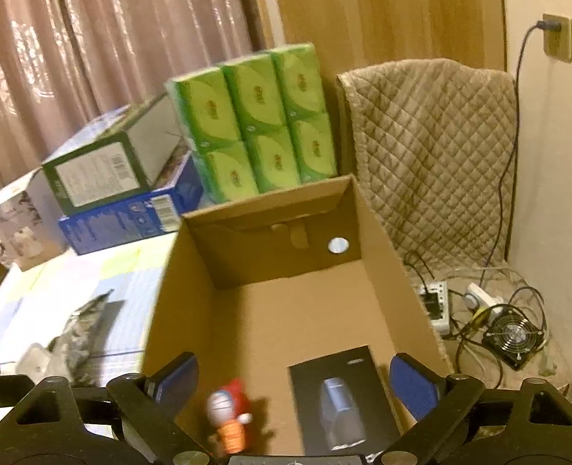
Point 56,123 lies at roughly one hundred forty-four centimetres from the camera.
Point 451,234 sits eighty centimetres from the camera.
The Euclidean distance from point 451,234 to point 501,45 measures forty-nine centimetres.
From point 418,2 to point 56,123 it is one hundred sixty-five centimetres.
The estimated depth of point 412,23 from the camera is sixty-one centimetres.
The actual distance between point 374,432 and point 188,194 is close to fifty-four centimetres.
Relative to the camera, point 374,432 sits at a depth of twenty-four centimetres.
